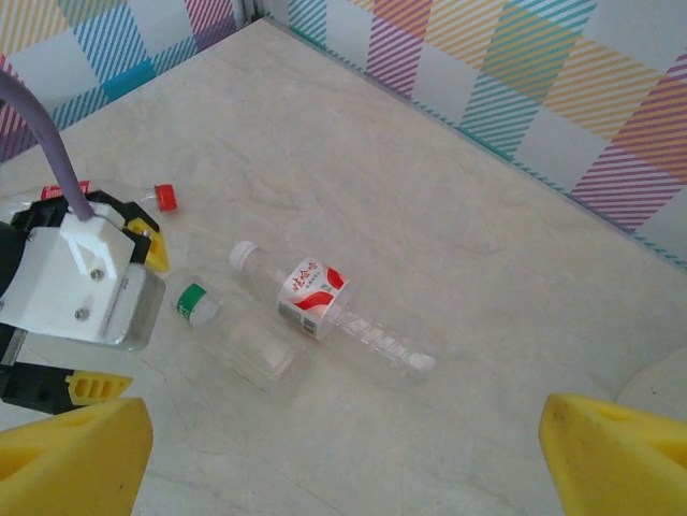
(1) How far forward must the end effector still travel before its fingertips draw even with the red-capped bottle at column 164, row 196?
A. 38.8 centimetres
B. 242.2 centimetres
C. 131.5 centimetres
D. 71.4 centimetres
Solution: A
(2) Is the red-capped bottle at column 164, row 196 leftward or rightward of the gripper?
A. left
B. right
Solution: A
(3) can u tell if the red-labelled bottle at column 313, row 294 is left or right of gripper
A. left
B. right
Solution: A
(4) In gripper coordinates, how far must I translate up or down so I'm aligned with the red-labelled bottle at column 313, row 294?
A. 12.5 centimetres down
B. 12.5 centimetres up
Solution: A
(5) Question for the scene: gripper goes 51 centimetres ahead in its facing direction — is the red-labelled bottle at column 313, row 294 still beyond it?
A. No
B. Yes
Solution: A
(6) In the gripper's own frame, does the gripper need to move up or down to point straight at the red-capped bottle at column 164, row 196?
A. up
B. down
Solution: B
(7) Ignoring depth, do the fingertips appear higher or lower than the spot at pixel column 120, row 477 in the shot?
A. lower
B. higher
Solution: B
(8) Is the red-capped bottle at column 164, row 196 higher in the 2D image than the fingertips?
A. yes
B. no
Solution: A
